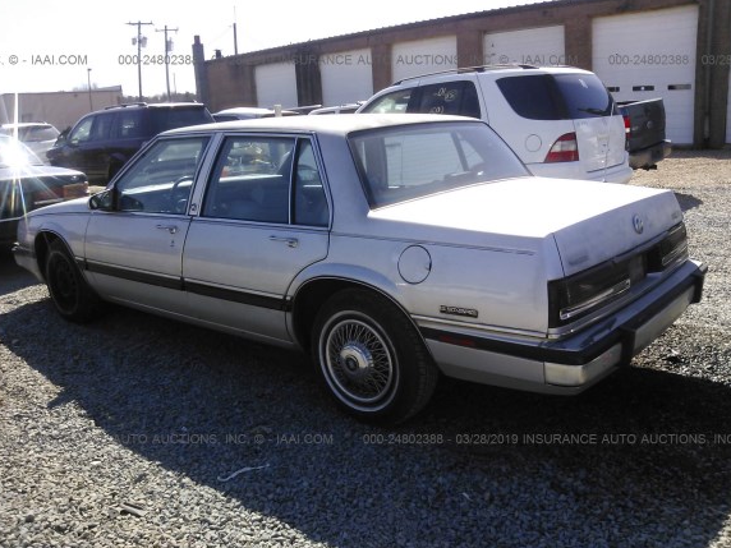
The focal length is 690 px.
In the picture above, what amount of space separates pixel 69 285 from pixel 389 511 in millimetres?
3738

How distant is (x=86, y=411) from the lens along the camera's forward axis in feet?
13.1

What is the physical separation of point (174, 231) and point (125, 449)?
1465mm

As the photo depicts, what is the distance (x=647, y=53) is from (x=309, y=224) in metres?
19.3

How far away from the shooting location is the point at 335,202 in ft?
11.9

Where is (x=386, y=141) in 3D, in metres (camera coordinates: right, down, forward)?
(0.12, -0.75, 3.94)

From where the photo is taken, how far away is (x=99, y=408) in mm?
4042

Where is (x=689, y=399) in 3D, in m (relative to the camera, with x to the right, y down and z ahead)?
(1.72, 0.66, 3.69)

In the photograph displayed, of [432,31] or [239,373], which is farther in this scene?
[432,31]

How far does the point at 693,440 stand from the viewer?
130 inches

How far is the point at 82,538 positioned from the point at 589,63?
21.1m

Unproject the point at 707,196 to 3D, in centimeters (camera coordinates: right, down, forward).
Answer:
(509, -116, 1040)

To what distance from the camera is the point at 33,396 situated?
4241 millimetres

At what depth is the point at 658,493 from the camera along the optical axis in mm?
2907

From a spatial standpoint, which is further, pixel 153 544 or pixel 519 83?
pixel 519 83

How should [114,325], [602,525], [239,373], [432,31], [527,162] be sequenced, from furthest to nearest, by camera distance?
[432,31] > [527,162] > [114,325] > [239,373] > [602,525]

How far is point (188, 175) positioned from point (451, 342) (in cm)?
232

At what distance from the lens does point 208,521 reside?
9.55ft

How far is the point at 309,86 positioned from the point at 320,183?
26.8 metres

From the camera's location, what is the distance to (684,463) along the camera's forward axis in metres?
3.12

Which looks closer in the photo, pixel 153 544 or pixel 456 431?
pixel 153 544

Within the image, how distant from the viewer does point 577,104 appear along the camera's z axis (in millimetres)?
7333

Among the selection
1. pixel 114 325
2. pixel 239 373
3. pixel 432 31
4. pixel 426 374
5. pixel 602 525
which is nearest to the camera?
pixel 602 525
